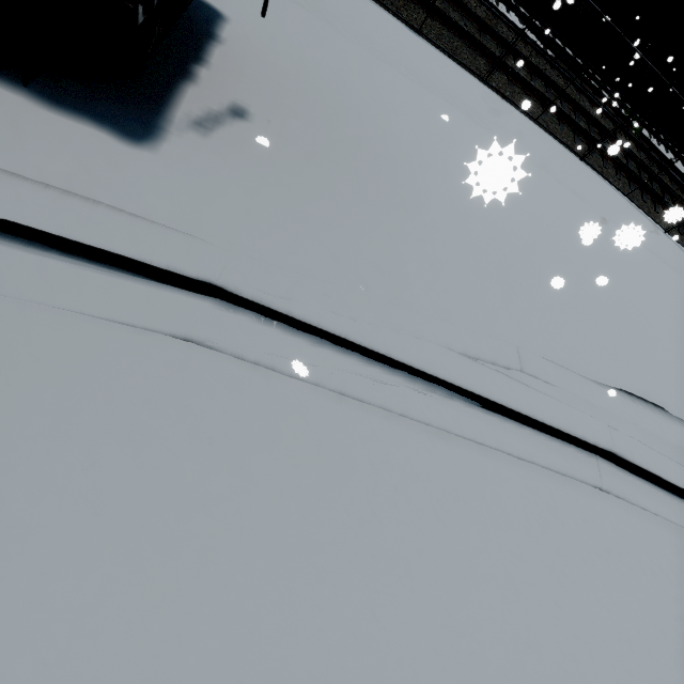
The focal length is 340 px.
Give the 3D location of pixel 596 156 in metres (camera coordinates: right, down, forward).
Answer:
(7.65, -5.56, 10.26)

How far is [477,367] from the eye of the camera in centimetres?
352

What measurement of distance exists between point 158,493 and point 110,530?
28 centimetres

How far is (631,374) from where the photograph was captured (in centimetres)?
512

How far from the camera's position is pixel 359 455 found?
111 inches

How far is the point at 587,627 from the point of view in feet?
10.3

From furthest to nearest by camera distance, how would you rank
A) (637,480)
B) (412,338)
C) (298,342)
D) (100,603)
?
1. (637,480)
2. (412,338)
3. (298,342)
4. (100,603)

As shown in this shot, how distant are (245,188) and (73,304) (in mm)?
1686

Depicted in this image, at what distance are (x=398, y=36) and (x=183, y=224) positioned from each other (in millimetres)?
7367

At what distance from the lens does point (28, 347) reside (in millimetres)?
2104

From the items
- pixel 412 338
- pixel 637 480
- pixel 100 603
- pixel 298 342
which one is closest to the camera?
pixel 100 603

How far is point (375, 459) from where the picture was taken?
114 inches

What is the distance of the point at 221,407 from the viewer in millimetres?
2477

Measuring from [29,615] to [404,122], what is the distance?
6335 mm

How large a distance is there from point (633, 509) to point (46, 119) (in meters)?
7.04

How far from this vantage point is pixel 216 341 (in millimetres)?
2596

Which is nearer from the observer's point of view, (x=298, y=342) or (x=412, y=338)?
(x=298, y=342)

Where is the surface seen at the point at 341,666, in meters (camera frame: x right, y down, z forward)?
(0.00, 2.05, 2.16)

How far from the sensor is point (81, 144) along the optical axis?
2.55 meters

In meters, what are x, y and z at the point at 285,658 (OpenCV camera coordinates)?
(-0.34, 1.89, 2.04)

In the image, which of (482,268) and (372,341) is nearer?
(372,341)

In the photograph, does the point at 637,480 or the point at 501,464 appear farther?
the point at 637,480

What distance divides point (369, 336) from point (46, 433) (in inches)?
90.0
